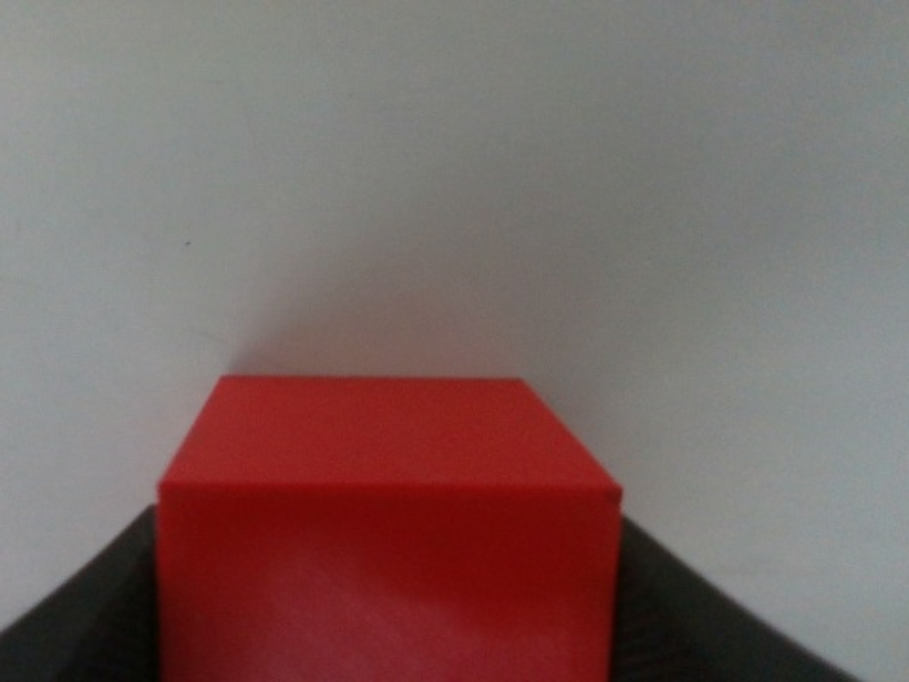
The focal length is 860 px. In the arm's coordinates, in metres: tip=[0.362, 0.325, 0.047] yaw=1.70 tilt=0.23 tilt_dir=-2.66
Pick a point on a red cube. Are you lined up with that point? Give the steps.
Red cube: pixel (391, 508)
Spot straight below the gripper: (377, 567)
Offset right in the picture ≈ 0.001 m
Offset up in the picture ≈ 0.017 m
Picture right, in the arm's axes = (cos(yaw), sin(yaw)) = (cos(1.70), sin(1.70)) = (-0.129, 0.992)
Picture up, in the arm's axes = (-sin(yaw), cos(yaw)) = (-0.992, -0.129)
Move = offset right × picture right + offset up × picture up = 0.001 × (-0.129, 0.992) + 0.017 × (-0.992, -0.129) = (-0.017, -0.001) m
New position = tip + move = (0.362, 0.325) + (-0.017, -0.001) = (0.345, 0.324) m
Length of the move = √((-0.017)² + (-0.001)²) = 0.017 m
Lined up (within 0.02 m)? 0.017 < 0.02, so yes
